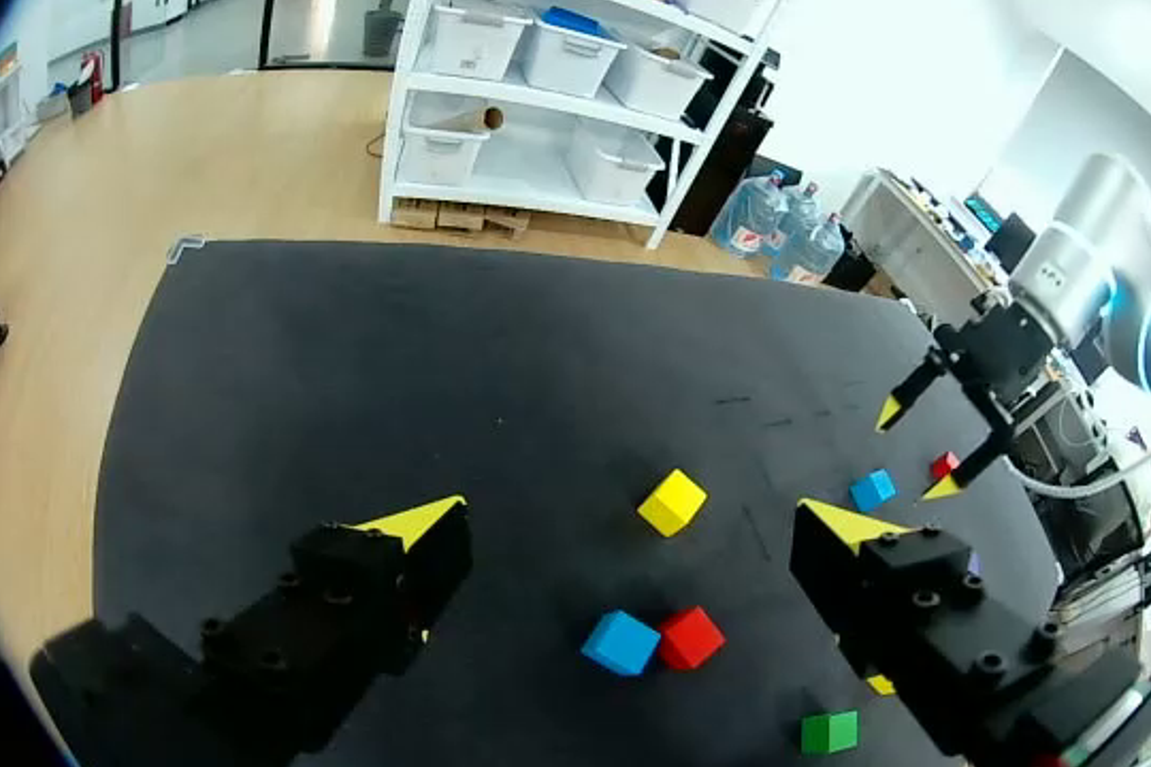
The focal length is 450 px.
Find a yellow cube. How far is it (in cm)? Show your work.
Pixel: (678, 497)
Edge pixels: (654, 525), (693, 482)
Apparent size = √((693 - 654)² + (525 - 482)²) = 58 px
Physical size ≈ 4.0 cm
Depth = focal length × physical size / apparent size = 450 × 4.0 / 58 = 31.0 cm
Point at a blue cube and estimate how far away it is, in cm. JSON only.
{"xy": [621, 642], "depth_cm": 20.8}
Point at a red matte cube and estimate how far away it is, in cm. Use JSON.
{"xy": [691, 640], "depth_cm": 22.2}
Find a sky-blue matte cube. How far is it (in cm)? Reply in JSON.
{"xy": [872, 491], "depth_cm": 37.4}
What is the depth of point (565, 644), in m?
0.22
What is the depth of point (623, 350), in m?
0.40
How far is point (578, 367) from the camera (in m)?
0.37
